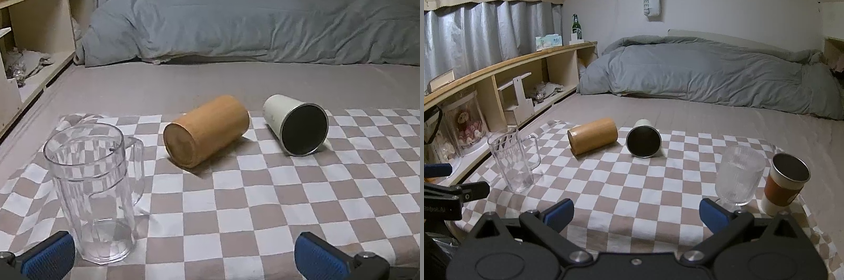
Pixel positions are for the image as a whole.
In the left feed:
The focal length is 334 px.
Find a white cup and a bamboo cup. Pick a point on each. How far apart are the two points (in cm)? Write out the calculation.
White cup: pixel (297, 123), depth: about 47.5 cm
Bamboo cup: pixel (207, 129), depth: about 45.7 cm
Offset across the image: about 13.6 cm
Depth offset = 47.5 - 45.7 = 1.8 cm
Distance = sqrt(offset across the image^2 + depth offset^2) = sqrt(13.6^2 + 1.8^2) = 13.7 cm
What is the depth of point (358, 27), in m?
1.101
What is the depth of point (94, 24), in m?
1.048
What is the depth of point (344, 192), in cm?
41.1
